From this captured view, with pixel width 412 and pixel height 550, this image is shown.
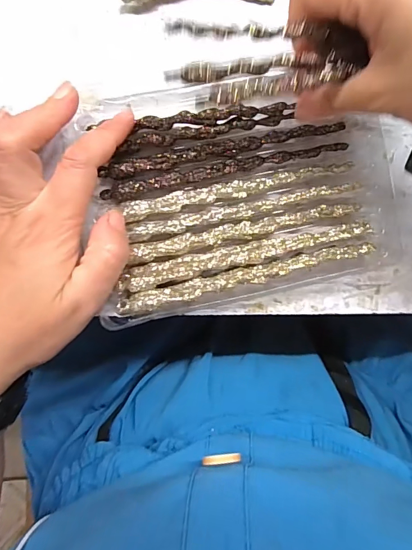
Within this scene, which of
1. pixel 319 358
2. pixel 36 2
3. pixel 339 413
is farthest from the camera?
pixel 319 358

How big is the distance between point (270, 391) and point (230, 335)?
0.06 m

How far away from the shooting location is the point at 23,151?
0.18 metres

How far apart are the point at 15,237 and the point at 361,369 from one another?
32.8 centimetres

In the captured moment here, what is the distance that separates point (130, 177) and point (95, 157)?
32 mm

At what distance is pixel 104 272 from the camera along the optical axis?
0.20 m

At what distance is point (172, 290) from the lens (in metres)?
0.23

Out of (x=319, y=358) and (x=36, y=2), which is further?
(x=319, y=358)

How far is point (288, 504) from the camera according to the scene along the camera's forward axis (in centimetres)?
19.6

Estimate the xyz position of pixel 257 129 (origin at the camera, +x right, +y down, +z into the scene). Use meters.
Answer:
(0.033, -0.095, 0.233)

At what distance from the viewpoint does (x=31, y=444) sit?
40.9 cm

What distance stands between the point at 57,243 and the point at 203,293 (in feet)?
0.27

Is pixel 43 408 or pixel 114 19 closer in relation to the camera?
pixel 114 19

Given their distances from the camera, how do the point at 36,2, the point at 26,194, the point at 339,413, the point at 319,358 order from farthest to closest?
the point at 319,358
the point at 339,413
the point at 36,2
the point at 26,194

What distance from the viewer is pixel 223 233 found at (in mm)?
236

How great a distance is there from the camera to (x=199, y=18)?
22.6 cm

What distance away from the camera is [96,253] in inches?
7.89

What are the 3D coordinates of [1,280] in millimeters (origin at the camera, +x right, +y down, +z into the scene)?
(-97, -1, 193)

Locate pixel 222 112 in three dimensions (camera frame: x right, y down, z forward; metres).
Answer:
(0.010, -0.098, 0.216)

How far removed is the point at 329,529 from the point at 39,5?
0.32m

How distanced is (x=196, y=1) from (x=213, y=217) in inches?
5.53

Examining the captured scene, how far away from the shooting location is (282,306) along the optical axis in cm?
25.7
